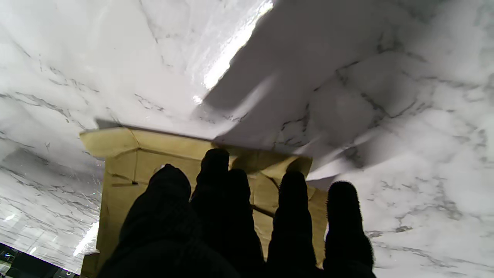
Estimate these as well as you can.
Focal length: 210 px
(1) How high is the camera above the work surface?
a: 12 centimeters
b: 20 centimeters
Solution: a
